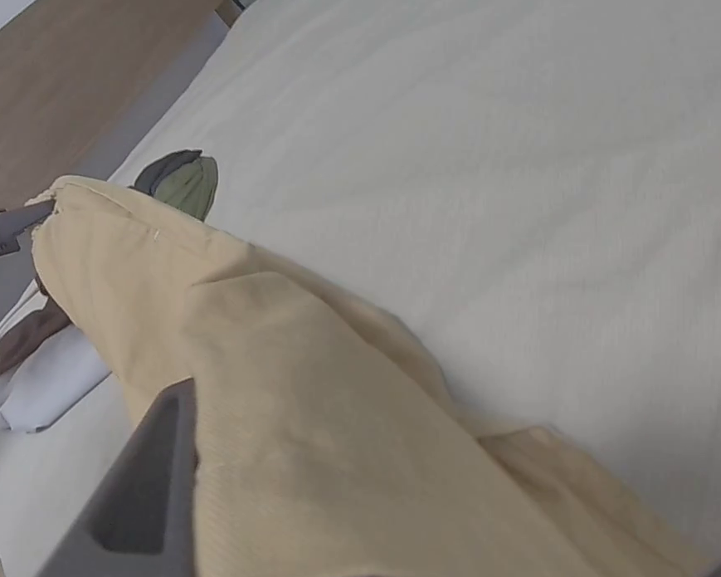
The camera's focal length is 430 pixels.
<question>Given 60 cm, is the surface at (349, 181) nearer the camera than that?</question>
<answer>yes</answer>
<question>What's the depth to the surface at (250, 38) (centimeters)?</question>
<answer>Somewhere near 95.5 cm.</answer>
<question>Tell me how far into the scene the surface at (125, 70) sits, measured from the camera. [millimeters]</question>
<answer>About 942 mm.</answer>
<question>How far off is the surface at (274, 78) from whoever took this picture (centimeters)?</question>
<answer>Approximately 69.3 cm.</answer>
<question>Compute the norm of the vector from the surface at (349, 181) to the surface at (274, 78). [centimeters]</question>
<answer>Approximately 40.4 cm.</answer>
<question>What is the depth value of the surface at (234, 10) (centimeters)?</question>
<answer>I'd say 121.4 cm.</answer>
